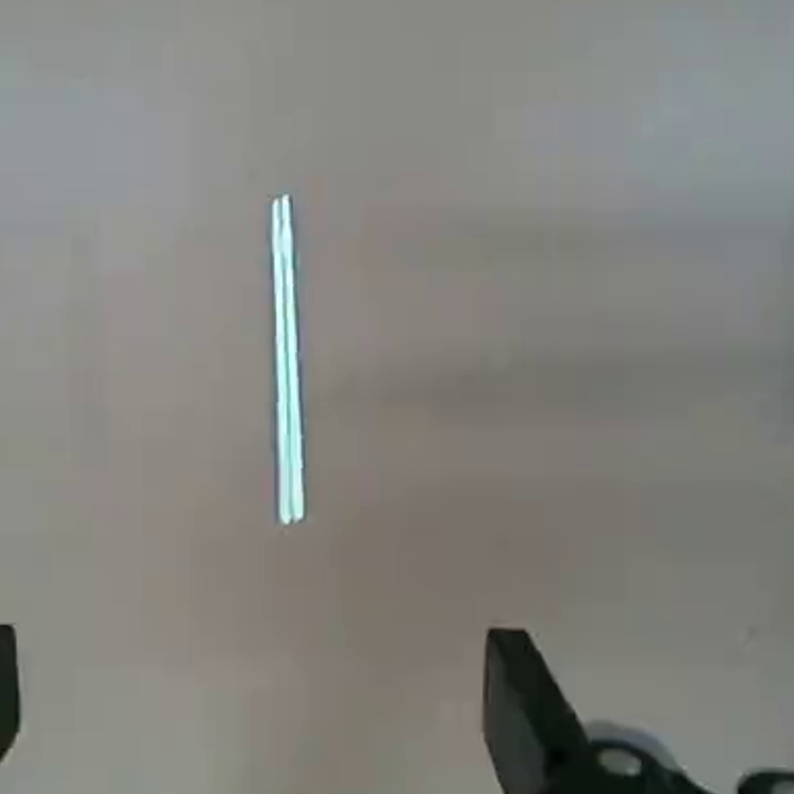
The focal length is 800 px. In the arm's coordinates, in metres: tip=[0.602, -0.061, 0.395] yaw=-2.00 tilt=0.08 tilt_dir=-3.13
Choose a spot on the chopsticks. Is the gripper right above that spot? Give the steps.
Chopsticks: at (285, 359)
Going straight down, the gripper lands at: (275, 338)
Gap right in the image ≈ 0.006 m
Gap up in the image ≈ -0.016 m
Image right, in the arm's axes = (cos(yaw), sin(yaw)) = (cos(-2.00), sin(-2.00)) = (-0.416, -0.909)
Image up, in the arm's axes = (-sin(yaw), cos(yaw)) = (0.909, -0.416)
Move = gap right × image right + gap up × image up = 0.006 × (-0.416, -0.909) + (-0.016) × (0.909, -0.416) = (-0.017, 0.001) m
Goal = tip + move = (0.602, -0.061) + (-0.017, 0.001) = (0.585, -0.060) m
Length of the move = √((-0.017)² + 0.001²) = 0.017 m
Lined up (within 0.02 m)? 0.017 < 0.02, so yes
